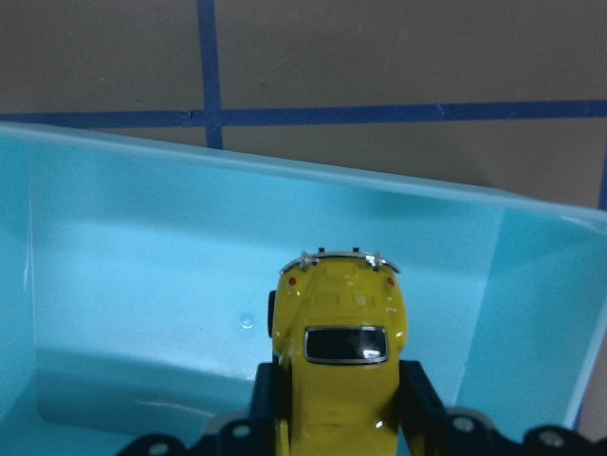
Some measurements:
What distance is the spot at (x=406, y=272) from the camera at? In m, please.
0.284 m

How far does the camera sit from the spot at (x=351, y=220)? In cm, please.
27.7 cm

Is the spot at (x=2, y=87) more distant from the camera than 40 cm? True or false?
false

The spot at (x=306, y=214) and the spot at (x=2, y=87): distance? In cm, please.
20.3 cm

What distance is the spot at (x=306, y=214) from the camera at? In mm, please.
278 mm

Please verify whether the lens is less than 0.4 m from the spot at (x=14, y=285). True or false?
true

